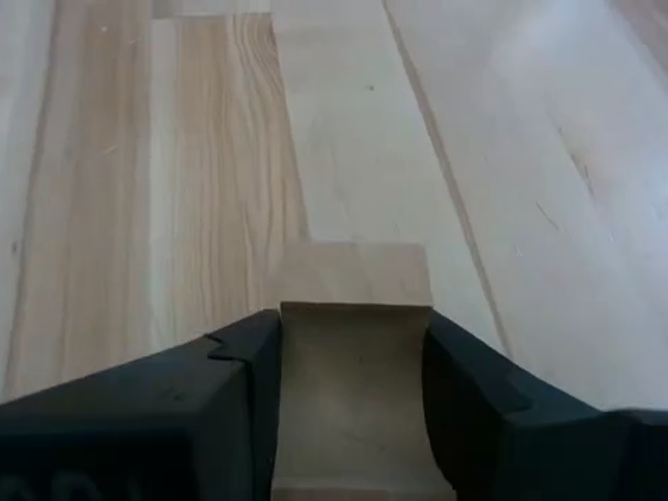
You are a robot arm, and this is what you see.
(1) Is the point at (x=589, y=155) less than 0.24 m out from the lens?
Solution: yes
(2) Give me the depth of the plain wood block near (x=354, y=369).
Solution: Close to 9.4 cm.
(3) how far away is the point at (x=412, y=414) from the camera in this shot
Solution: Around 9.3 cm.
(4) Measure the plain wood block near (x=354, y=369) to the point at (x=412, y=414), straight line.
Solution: My estimate is 1.5 cm.
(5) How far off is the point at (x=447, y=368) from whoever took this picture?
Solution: Around 8.0 cm.
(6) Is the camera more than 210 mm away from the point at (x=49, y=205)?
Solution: no
